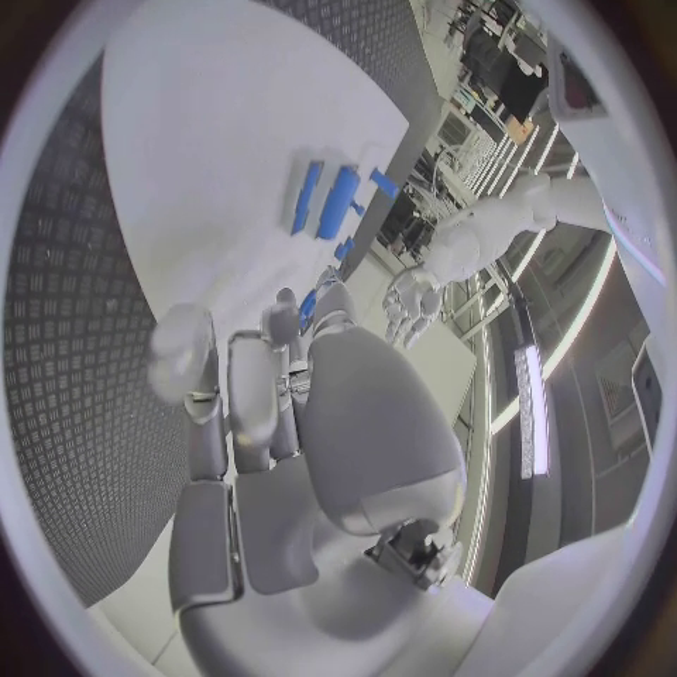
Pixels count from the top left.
Can you tell me which is farther away, the point at (213, 209) or the point at (490, 416)?

the point at (490, 416)

Guess how far the point at (490, 411) is from the lens.

149.2cm

What is the depth value of the point at (172, 251)?

7.4cm

Could you work out the distance between the point at (490, 411) and the point at (213, 209)?

229.8cm

The point at (202, 278) — depth?

10.5cm

